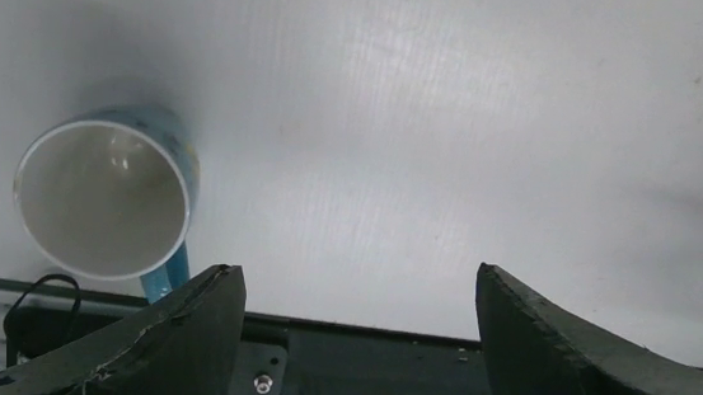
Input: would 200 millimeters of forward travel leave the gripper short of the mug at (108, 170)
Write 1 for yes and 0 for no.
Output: 0
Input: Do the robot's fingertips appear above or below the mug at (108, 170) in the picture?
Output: In the picture, the robot's fingertips are below the mug at (108, 170).
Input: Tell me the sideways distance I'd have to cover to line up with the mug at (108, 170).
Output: Roughly 0.166 meters left for the mug at (108, 170).
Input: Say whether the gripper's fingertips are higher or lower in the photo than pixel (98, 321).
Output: The gripper's fingertips are higher in the photo.
